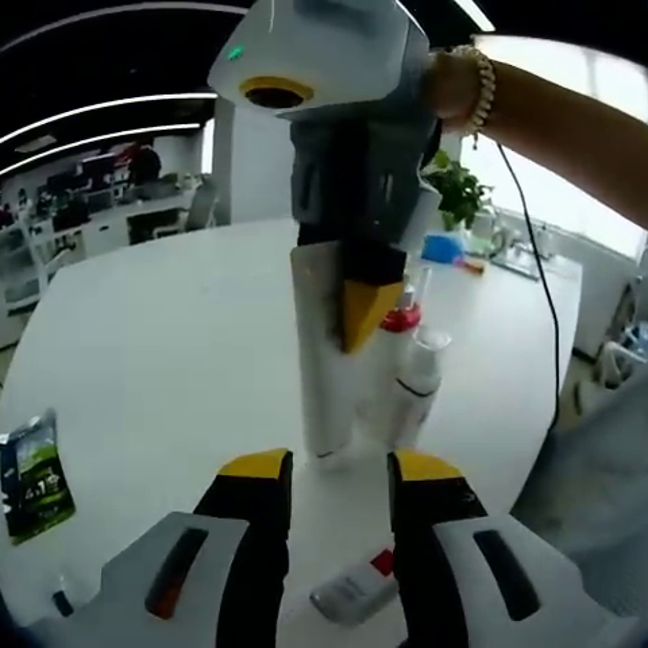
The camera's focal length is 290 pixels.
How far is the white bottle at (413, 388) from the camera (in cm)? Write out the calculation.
Actual size ≈ 3.3 cm
Opposite edges: (394, 381), (435, 396)
Apparent size = sqrt((435 - 394)^2 + (396 - 381)^2) = 44 px
Distance = focal length * actual size / apparent size = 290 * 3.3 / 44 = 21.8 cm
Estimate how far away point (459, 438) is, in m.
0.259
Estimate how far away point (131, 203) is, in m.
2.335
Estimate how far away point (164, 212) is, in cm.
203.1
